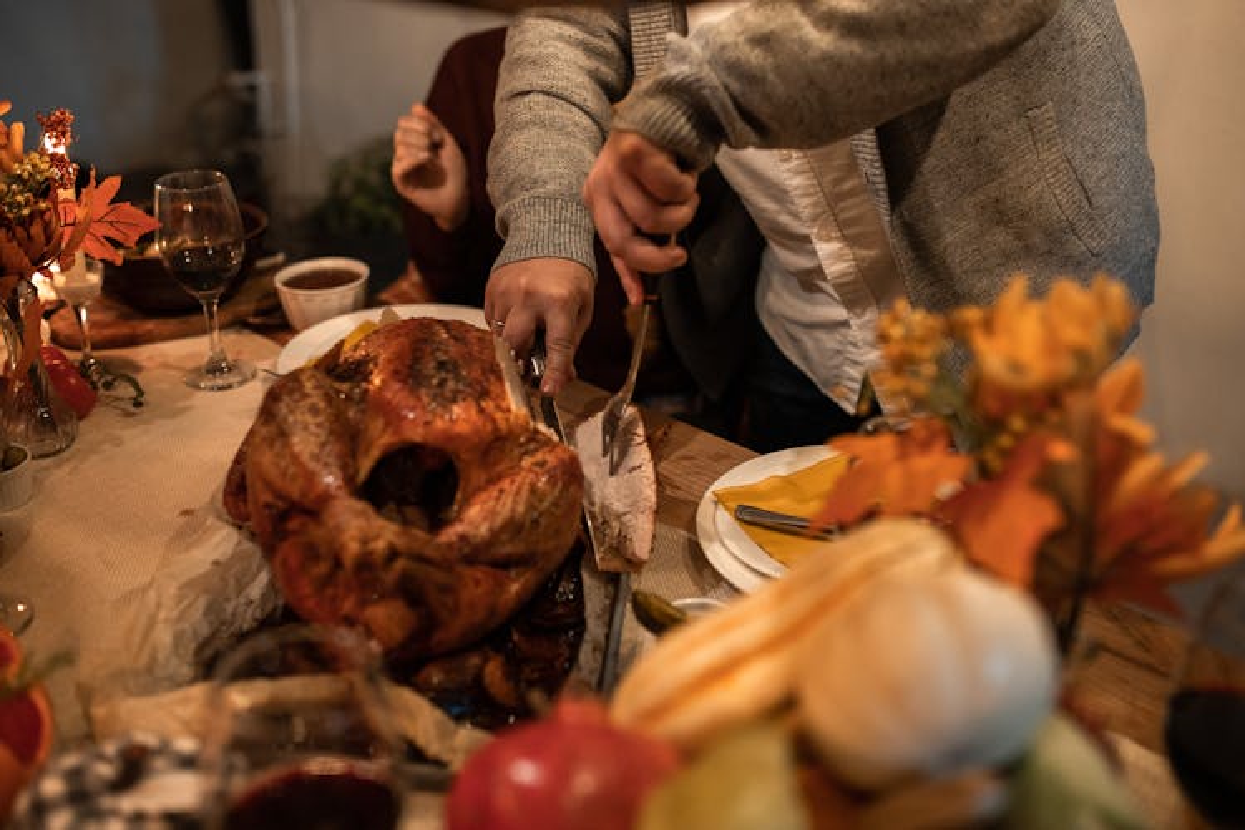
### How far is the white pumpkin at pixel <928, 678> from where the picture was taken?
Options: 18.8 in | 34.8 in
34.8 in

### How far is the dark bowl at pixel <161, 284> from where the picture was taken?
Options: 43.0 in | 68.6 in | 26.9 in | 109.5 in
68.6 in

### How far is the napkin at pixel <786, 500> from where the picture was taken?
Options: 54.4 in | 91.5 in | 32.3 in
54.4 in

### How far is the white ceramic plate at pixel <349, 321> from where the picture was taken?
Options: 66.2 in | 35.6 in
66.2 in

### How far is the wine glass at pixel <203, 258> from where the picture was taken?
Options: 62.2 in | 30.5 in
62.2 in

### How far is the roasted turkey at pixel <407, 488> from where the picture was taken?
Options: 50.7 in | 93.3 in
50.7 in

